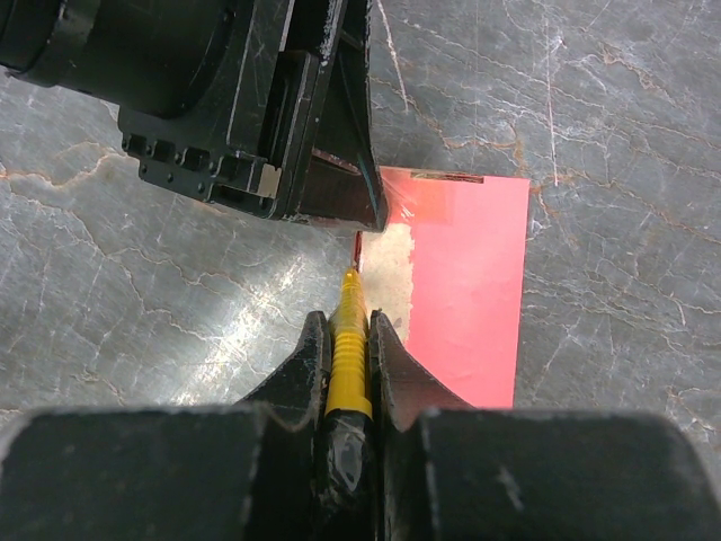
<question>Which is the closer of the two, pixel 17,377 or pixel 362,404?</question>
<answer>Pixel 362,404.</answer>
<question>distance from camera to pixel 314,519, in cm?</question>
<answer>7.1 cm.</answer>
<question>What distance is pixel 207,50 from the camera at, in cm?</question>
<answer>11.8 cm.</answer>
<question>Checking: how far is pixel 620,333 from my camera right now, in cm?</question>
<answer>22.7 cm.</answer>
